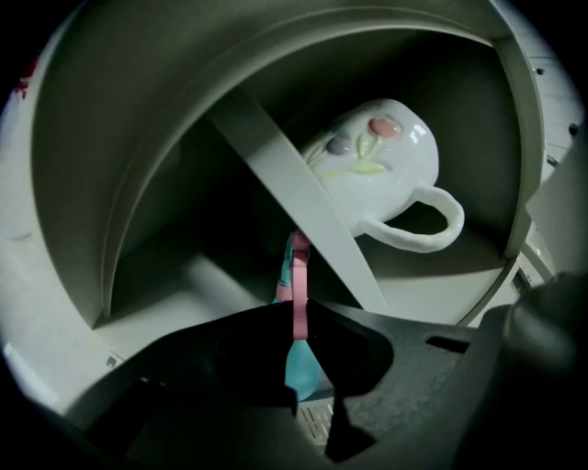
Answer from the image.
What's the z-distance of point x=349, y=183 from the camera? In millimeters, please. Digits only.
76
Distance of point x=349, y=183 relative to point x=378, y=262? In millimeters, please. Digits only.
233
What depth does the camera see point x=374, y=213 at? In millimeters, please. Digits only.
82
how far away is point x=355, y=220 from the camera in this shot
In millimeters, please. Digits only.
85
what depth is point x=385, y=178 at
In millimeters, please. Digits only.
72
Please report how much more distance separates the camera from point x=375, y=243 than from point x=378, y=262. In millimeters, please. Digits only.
37
